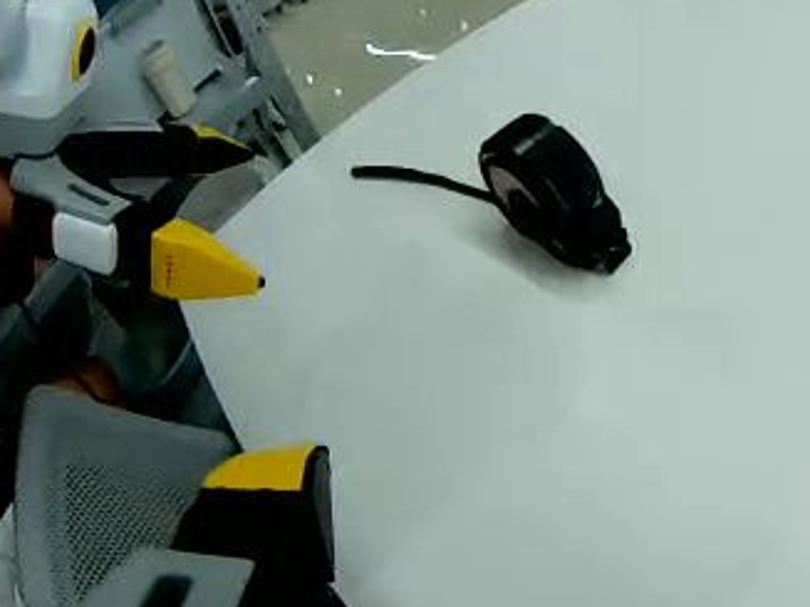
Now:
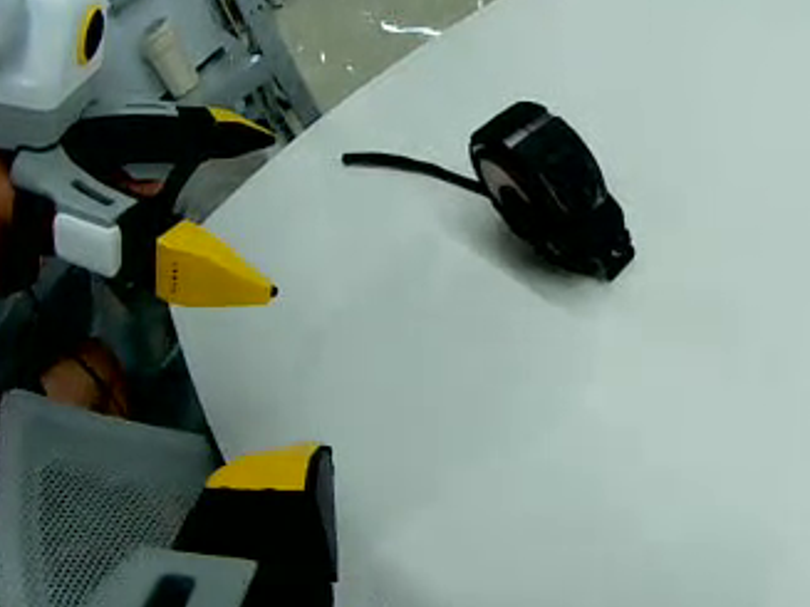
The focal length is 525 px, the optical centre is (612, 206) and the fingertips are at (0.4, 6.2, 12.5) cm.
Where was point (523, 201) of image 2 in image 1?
[531, 203]
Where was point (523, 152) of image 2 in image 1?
[531, 158]
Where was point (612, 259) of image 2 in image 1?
[611, 254]
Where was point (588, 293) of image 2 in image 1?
[589, 291]
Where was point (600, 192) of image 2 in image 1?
[599, 193]
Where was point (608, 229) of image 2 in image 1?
[606, 227]
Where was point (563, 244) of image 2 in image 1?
[566, 240]
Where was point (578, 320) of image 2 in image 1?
[580, 320]
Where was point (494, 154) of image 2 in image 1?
[503, 161]
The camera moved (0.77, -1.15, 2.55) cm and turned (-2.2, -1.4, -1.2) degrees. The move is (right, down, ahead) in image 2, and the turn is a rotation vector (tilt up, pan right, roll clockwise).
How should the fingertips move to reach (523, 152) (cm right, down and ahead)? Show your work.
Same point in image 1: (531, 158)
Lens distortion: small
Corrected for the turn = (531, 158) rotated by (2.2, 1.4, 1.2) degrees = (545, 136)
Shift in x = 545 - 523 = 22 px
Pixels from centre = 545 - 612 = -67 px
Depth = (focal length * move right - pixels from centre * move ahead) / shift = (525 * 0.77 - (-67) * 2.55) / 22 = (404.25 - (-170.85)) / 22 = 575.1 / 22 = 26.1 cm
Right of the camera = (x - centre x) * depth / focal length = (523 - 612) * 26.1 / 525 = -4.4 cm
Down from the camera = (y - centre y) * depth / focal length = (152 - 206) * 26.1 / 525 = -2.7 cm
From the fingertips = (right, down, depth) - fingertips = (-4.4, -2.7, 26.1) - (0.4, 6.2, 12.5) = (-4.8, -8.9, 13.6) cm
Would the fingertips close on that exact spot? no
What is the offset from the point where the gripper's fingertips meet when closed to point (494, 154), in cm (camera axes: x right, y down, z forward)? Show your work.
Same point in image 1: (503, 161)
Lens distortion: small
Corrected for the turn = (503, 161) rotated by (2.2, 1.4, 1.2) degrees = (517, 139)
Shift in x = 517 - 494 = 23 px
Pixels from centre = 517 - 612 = -95 px
Depth = (focal length * move right - pixels from centre * move ahead) / shift = (525 * 0.77 - (-95) * 2.55) / 23 = (404.25 - (-242.25)) / 23 = 646.5 / 23 = 28.1 cm
Right of the camera ≈ -6.5 cm
Down from the camera ≈ -2.8 cm
From the fingertips = (right, down, depth) - fingertips = (-6.5, -2.8, 28.1) - (0.4, 6.2, 12.5) = (-6.9, -9.0, 15.6) cm
Would the fingertips close on that exact spot? no
